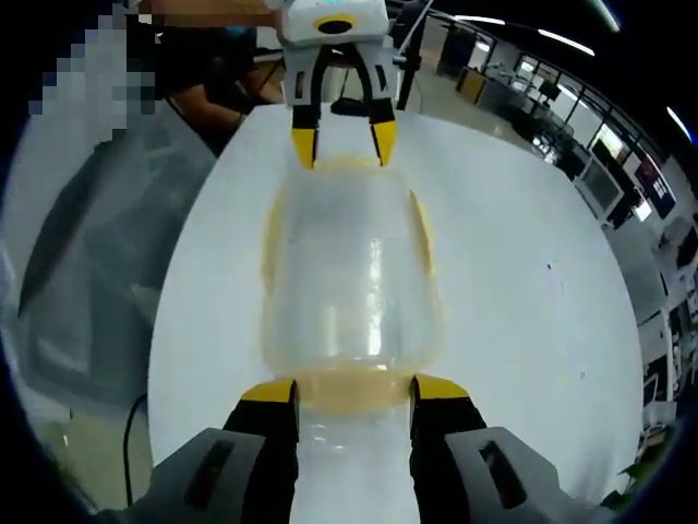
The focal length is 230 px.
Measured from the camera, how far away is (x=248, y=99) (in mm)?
716

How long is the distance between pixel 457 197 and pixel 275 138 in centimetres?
35.0

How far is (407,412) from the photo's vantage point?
0.604ft

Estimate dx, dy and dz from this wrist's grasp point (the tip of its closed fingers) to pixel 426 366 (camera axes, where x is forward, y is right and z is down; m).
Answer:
(0.081, 0.065, 0.044)

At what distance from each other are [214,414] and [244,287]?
0.451 feet

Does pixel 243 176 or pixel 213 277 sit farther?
pixel 243 176

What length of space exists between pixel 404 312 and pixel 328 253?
0.10 meters

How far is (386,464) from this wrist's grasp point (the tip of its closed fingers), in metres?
0.13

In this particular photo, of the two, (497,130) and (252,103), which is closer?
(252,103)

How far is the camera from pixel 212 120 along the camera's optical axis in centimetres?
52.6

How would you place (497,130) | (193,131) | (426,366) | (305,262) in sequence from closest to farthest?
(426,366), (305,262), (193,131), (497,130)

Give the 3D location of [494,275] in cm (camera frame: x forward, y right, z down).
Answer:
(27.6, 19.8, 1.1)

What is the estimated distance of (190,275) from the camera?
0.736ft

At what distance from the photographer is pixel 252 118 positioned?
42.7cm

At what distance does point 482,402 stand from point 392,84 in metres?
0.32

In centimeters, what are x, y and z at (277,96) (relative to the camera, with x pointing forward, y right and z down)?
(74.1, -30.7, -71.5)

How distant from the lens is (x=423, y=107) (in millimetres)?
2434

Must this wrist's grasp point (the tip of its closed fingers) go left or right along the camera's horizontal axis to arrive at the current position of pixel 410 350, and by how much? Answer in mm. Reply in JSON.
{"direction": "right", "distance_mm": 47}

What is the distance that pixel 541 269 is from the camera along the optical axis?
0.30 metres

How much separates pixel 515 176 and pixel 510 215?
0.660 feet

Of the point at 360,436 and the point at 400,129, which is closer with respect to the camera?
the point at 360,436

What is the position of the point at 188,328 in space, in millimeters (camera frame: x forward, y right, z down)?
(195, -172, 64)

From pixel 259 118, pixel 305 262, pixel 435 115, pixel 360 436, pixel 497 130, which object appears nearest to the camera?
pixel 360 436

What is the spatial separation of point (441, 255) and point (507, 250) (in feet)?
0.44

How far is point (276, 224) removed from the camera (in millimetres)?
271

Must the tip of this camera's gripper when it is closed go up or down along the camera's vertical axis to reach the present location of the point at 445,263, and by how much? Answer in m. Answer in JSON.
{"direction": "up", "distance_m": 0.060}

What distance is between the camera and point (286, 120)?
422 mm
